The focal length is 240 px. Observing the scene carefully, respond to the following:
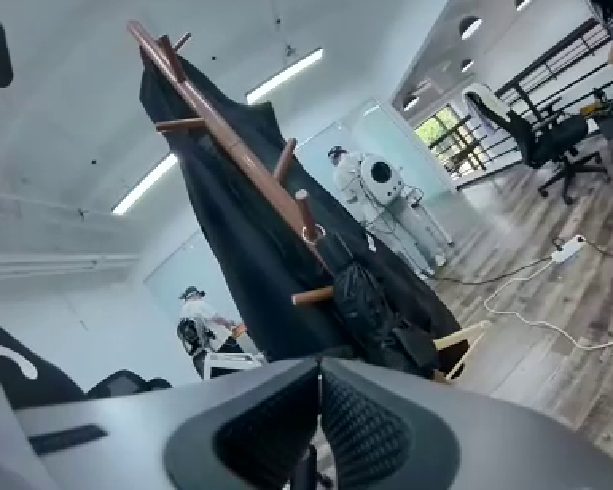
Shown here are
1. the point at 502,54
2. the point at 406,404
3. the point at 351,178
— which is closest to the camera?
the point at 406,404

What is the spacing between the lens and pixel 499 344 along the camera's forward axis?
0.980m

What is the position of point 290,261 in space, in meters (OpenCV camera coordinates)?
(-0.028, 0.030, 0.426)

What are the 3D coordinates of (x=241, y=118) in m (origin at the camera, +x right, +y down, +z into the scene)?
(-0.135, -0.256, 0.452)

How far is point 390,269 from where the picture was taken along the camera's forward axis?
41.1 cm

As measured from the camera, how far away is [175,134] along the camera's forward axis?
469 millimetres

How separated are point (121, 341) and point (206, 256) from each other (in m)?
1.773

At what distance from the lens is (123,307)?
3.282m

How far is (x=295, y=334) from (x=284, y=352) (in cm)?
5.0

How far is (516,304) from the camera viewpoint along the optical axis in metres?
1.068

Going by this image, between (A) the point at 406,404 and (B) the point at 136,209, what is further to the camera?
(B) the point at 136,209

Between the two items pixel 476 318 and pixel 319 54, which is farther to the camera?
pixel 319 54

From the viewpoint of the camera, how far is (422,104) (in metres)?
3.932

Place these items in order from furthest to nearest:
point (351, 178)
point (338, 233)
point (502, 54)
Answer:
point (502, 54) → point (351, 178) → point (338, 233)

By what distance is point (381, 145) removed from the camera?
3.859 metres

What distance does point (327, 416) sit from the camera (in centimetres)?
9.4

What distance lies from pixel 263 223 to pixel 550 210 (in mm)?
2217

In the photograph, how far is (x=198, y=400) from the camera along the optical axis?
2.61 inches

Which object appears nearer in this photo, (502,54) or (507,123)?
(507,123)

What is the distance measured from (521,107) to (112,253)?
621.9 cm

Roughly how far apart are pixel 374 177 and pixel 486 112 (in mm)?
1072

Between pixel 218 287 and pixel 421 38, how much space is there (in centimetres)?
471.2

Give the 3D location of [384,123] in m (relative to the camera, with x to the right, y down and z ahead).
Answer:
(1.355, -2.172, 3.865)
